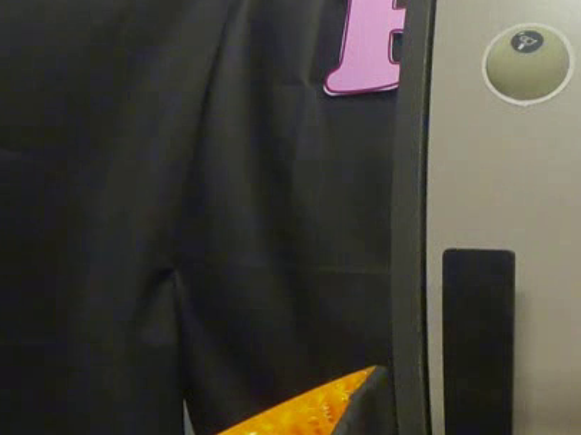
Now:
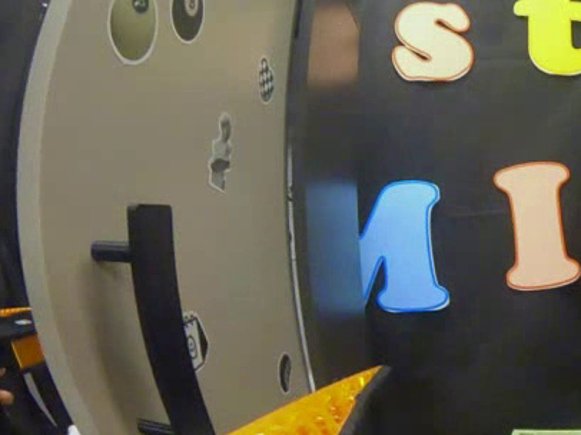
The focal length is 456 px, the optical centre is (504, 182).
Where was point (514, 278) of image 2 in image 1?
out of view
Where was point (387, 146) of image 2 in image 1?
out of view
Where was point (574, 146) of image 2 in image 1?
out of view
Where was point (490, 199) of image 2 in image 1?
out of view
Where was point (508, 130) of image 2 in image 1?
out of view
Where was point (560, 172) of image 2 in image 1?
out of view
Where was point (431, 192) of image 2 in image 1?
out of view
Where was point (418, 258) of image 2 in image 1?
out of view
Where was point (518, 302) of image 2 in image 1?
out of view
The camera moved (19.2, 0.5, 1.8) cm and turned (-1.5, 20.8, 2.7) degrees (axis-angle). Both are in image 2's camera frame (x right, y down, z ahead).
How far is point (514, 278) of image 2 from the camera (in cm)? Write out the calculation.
Match in image 1: out of view, so can't triangulate
Depth by eye ≈ 89.9 cm
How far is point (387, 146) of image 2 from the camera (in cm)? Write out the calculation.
Match in image 1: out of view, so can't triangulate
Depth by eye ≈ 92.2 cm
